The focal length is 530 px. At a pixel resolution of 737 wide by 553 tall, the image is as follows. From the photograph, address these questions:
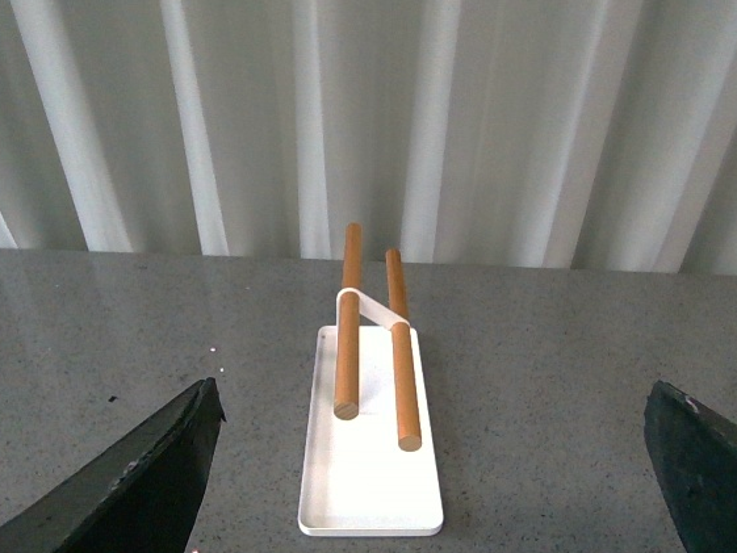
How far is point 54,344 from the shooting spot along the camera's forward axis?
0.56m

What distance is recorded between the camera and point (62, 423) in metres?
0.46

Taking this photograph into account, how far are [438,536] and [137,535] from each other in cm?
34.7

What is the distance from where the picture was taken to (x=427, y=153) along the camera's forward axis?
655 mm

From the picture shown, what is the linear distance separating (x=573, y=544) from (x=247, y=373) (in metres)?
0.33

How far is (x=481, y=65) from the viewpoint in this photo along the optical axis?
23.75 inches

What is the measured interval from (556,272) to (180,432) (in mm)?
718

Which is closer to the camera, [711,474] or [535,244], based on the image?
[711,474]

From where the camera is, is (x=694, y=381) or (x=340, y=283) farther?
(x=340, y=283)

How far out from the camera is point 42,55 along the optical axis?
0.59 metres

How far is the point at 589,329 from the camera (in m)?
0.61

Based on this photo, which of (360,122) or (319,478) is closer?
(319,478)

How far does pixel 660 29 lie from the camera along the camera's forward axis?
594 millimetres

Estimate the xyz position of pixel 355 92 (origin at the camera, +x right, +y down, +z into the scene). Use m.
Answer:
(-0.015, -0.216, 0.622)

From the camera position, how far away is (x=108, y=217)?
70.6 centimetres

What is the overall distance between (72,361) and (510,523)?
0.45 metres

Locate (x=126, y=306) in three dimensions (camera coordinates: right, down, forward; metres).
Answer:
(-0.287, 0.036, 0.626)

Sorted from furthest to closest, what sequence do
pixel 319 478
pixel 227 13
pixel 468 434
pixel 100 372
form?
pixel 227 13, pixel 100 372, pixel 468 434, pixel 319 478

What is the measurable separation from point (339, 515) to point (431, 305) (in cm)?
31.8

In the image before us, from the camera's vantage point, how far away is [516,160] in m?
0.68

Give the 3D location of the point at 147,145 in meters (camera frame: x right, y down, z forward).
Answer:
(-0.288, -0.171, 0.693)

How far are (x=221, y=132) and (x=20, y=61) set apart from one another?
0.25 m

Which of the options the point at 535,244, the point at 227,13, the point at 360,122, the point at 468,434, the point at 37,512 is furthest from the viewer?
the point at 535,244
